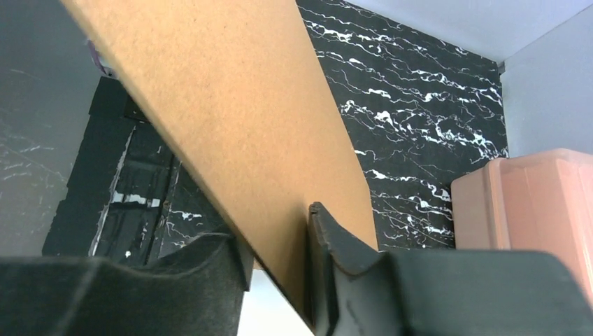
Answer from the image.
I'm wondering how far point column 222, row 238 is from the board @ column 231, row 112. In meters, please. Format: JSON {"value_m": 0.041}
Find the real distance, not the image one, between point column 177, row 144 and point column 242, row 132. In meters, please. Format: JSON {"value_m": 0.035}
Could you work out the distance between point column 170, row 269 and point column 431, row 85? In meters, please. Format: JSON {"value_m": 0.731}
How far back from the lens is point column 253, row 121? In meters, please. Format: JSON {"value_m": 0.117}
is point column 222, row 238 further away than 0.04 m from cam
Format: JSON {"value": true}
I want to know how far the board @ column 231, row 112 is from the camera. In meters, please. Format: JSON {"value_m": 0.102}
Depth check: is point column 441, row 114 in front of point column 177, row 144 from the camera's point of view? Format: JSON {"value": false}
Estimate the true distance between point column 441, row 114 and point column 253, row 121. In meters, please. Format: JSON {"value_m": 0.653}
